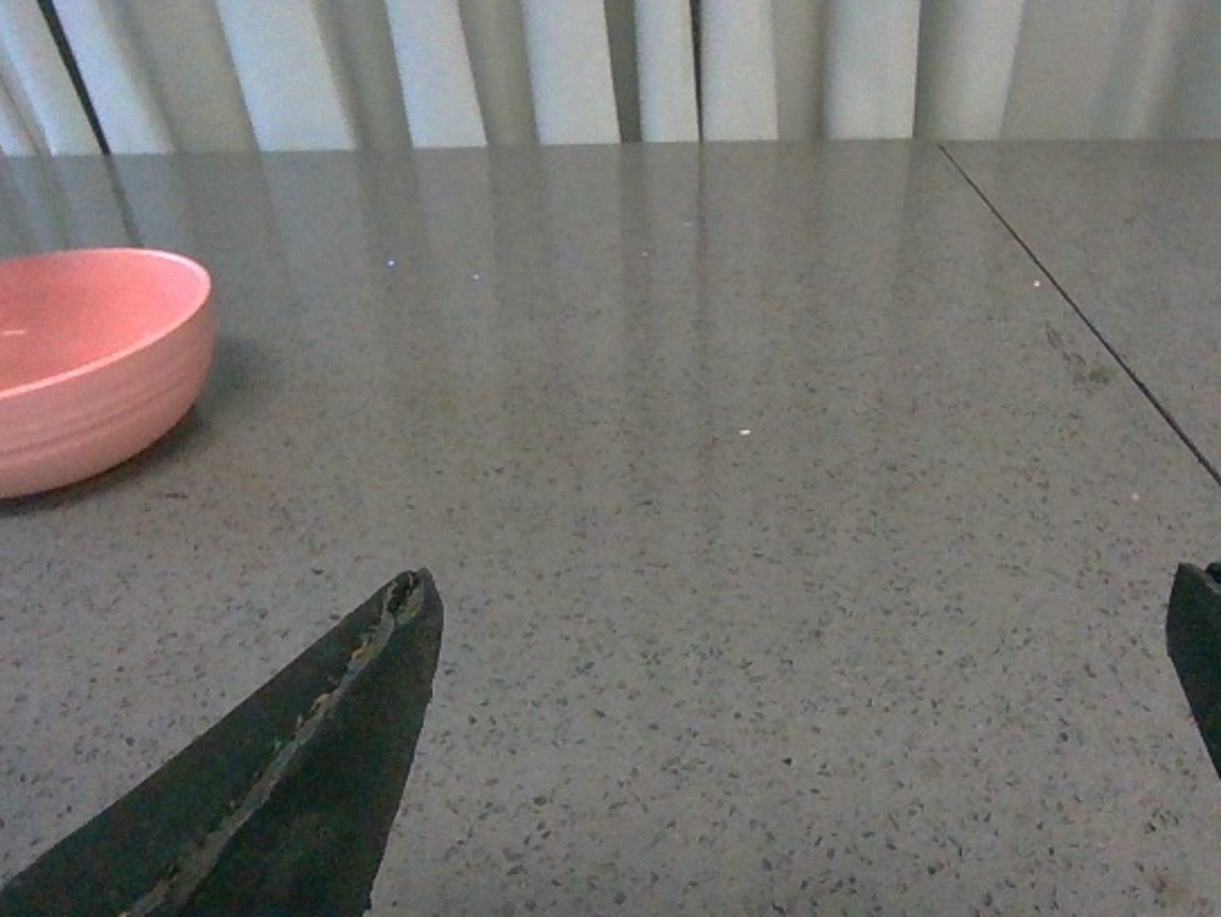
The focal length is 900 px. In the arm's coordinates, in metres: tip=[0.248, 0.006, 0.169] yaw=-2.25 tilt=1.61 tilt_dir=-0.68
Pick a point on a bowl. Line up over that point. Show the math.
Bowl: pixel (100, 336)
Spot straight below the gripper: below the image
Error right in the image ≈ -0.276 m
Error up in the image ≈ 0.276 m
Image right, in the arm's axes = (cos(yaw), sin(yaw)) = (cos(-2.25), sin(-2.25)) = (-0.628, -0.778)
Image up, in the arm's axes = (-sin(yaw), cos(yaw)) = (0.778, -0.628)
Move = error right × image right + error up × image up = -0.276 × (-0.628, -0.778) + 0.276 × (0.778, -0.628) = (0.388, 0.041) m
Goal = tip + move = (0.248, 0.006) + (0.388, 0.041) = (0.636, 0.047) m
Length of the move = √(0.388² + 0.041²) = 0.390 m
Lined up before the move (within 0.02 m)? 0.390 ≥ 0.02, so no
